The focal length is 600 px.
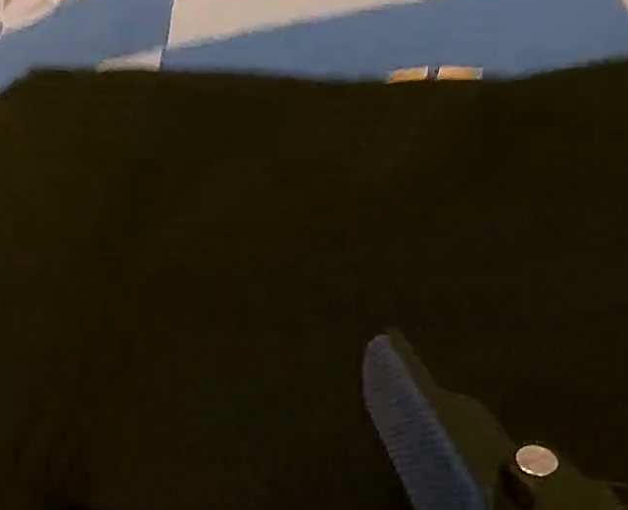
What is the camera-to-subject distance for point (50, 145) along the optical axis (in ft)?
0.80

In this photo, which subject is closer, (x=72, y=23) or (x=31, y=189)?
(x=31, y=189)

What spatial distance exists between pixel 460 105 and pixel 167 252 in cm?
11.1

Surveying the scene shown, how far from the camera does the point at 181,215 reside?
205mm

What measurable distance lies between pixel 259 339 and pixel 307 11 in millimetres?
176

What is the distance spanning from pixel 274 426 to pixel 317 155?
91 mm

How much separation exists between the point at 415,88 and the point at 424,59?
0.05 meters

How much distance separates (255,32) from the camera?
10.99 inches

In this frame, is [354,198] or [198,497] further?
[354,198]

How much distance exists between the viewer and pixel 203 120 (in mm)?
226

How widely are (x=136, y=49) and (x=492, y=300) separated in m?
0.23

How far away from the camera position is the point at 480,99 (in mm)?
193

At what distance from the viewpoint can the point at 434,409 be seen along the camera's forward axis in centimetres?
9.7

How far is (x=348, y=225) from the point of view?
0.19 metres

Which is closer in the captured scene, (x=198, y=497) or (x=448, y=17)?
(x=198, y=497)

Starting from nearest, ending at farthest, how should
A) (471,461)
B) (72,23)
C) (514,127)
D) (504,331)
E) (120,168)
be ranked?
(471,461) → (504,331) → (514,127) → (120,168) → (72,23)

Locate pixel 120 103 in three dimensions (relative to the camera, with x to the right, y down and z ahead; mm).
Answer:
(-83, -66, 245)

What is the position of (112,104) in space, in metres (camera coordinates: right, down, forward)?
(-0.087, -0.065, 0.245)

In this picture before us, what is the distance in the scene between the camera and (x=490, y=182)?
17.9 cm

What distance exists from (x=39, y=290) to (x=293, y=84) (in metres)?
0.12

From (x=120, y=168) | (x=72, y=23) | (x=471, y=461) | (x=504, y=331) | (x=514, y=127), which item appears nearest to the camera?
(x=471, y=461)

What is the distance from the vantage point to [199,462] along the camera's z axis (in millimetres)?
163

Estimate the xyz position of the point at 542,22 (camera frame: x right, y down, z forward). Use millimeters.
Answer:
(104, -95, 237)
